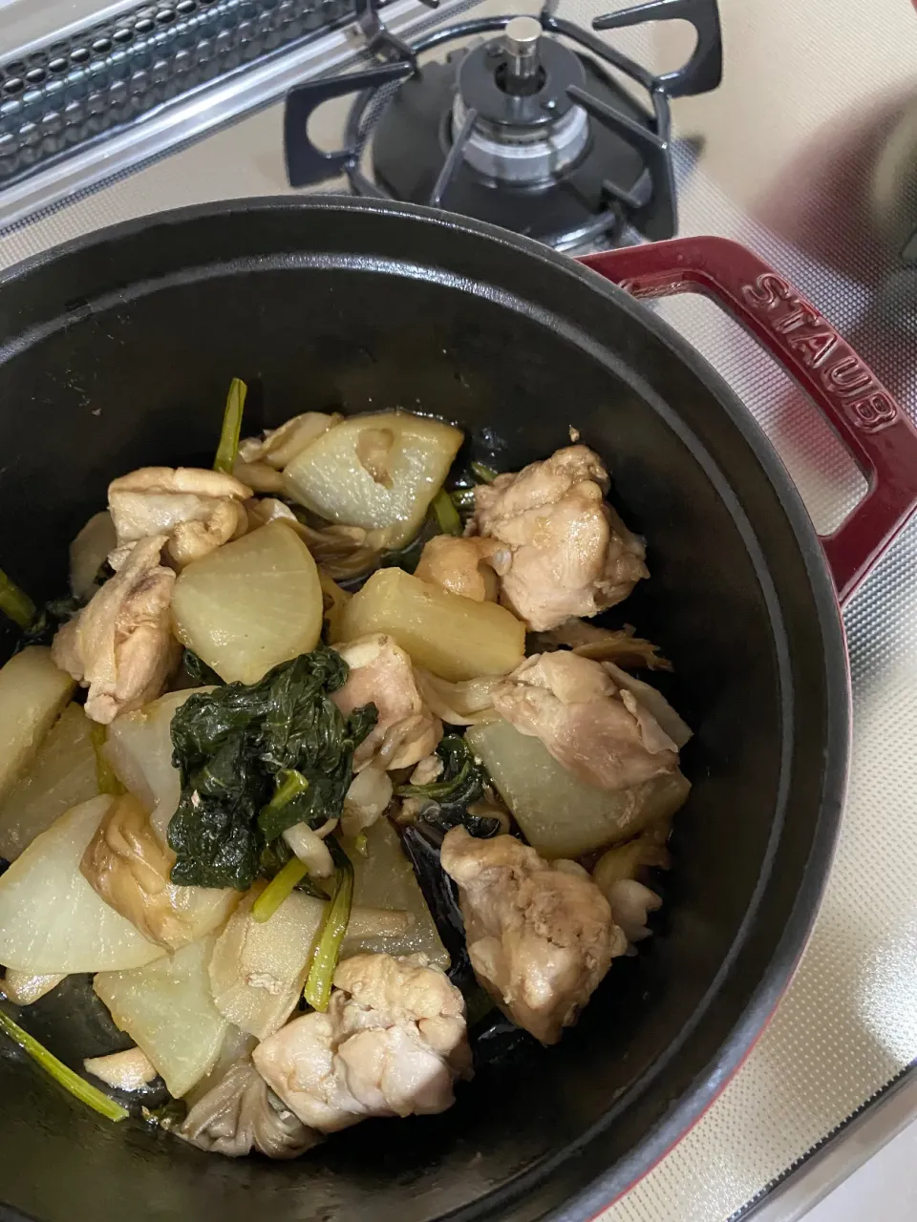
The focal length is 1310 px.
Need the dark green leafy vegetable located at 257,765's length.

Around 7.8cm

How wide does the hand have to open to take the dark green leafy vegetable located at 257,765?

Around 5.4cm

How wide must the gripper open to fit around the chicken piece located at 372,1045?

Around 4.4cm

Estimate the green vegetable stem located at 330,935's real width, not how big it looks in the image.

Around 0.7cm

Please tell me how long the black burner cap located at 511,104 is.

Around 4.3cm

